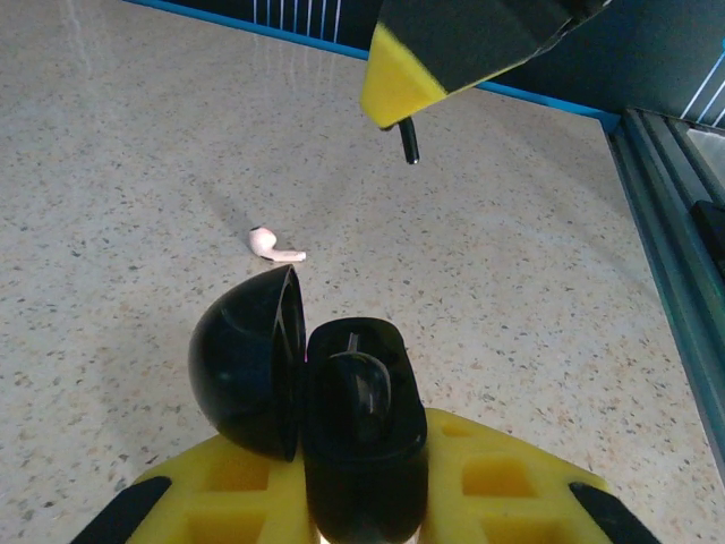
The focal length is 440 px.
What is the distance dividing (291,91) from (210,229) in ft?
0.71

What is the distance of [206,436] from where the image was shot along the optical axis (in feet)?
0.55

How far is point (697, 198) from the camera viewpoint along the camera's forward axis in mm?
375

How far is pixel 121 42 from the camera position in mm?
440

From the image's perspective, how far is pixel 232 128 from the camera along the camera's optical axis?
34.6 cm

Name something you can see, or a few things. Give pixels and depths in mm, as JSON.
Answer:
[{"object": "open charging case", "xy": [357, 397], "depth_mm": 65}, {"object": "whitish earbud", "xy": [264, 241], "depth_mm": 239}]

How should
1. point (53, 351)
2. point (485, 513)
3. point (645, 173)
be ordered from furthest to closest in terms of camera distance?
point (645, 173) → point (53, 351) → point (485, 513)

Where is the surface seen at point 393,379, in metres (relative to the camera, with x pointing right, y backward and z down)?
(0.006, -0.082, 0.020)

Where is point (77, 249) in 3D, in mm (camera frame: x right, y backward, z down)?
(-149, -229, -11)

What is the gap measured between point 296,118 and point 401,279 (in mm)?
201

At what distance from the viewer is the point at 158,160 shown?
299 millimetres

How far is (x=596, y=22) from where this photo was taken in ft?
1.55

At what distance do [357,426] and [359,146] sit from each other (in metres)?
0.32

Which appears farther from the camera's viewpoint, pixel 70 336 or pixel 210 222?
pixel 210 222

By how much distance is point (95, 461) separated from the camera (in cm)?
15.6

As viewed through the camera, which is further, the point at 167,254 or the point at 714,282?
the point at 714,282

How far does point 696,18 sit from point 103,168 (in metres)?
0.57

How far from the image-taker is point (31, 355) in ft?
0.60
